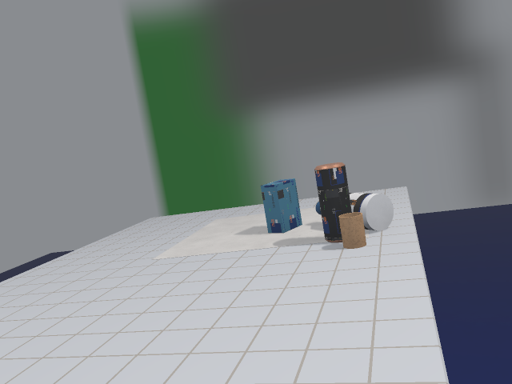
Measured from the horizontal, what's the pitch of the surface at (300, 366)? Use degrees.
0
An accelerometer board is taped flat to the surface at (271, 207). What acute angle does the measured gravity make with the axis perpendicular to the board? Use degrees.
90
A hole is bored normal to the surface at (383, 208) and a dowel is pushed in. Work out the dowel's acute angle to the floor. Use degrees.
0
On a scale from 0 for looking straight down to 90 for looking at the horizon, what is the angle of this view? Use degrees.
84
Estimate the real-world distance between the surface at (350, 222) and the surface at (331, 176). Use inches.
4
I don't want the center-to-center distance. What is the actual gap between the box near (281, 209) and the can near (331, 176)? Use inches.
5
